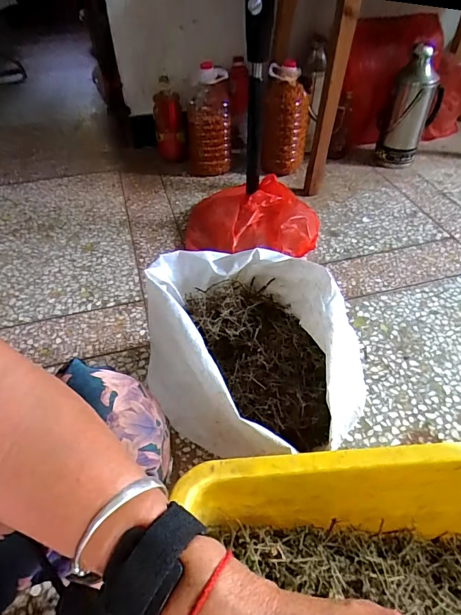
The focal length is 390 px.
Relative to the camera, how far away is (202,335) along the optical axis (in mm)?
590

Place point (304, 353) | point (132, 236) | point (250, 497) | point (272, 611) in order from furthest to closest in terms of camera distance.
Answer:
point (132, 236) → point (304, 353) → point (250, 497) → point (272, 611)

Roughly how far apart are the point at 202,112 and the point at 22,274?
0.724 m

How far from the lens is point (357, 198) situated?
4.041 feet

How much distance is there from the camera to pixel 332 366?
0.497 m

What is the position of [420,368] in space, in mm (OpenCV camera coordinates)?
(409, 132, 845)

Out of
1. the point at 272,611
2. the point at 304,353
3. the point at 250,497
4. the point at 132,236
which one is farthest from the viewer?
the point at 132,236

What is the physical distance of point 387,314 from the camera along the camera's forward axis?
947 millimetres

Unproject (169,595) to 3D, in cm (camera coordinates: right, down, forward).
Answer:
(-2.9, 14.0, 19.0)

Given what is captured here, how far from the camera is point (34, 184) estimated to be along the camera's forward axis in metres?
1.510

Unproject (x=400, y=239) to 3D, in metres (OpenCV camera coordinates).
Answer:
(0.486, -0.193, 1.120)

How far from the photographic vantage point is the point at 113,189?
1454 mm

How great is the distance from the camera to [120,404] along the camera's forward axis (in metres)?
0.303

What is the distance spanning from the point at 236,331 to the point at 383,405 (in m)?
0.398

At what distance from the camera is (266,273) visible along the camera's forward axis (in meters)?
0.647

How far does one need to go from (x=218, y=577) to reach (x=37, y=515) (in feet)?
0.362

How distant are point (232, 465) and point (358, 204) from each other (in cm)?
106.1

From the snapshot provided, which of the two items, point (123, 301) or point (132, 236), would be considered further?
point (132, 236)

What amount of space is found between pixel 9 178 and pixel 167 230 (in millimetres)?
796

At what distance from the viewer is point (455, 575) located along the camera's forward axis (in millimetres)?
414

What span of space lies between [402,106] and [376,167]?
0.661 feet

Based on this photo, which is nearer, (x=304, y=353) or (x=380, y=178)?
(x=304, y=353)

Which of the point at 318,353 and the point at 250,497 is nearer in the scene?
the point at 250,497
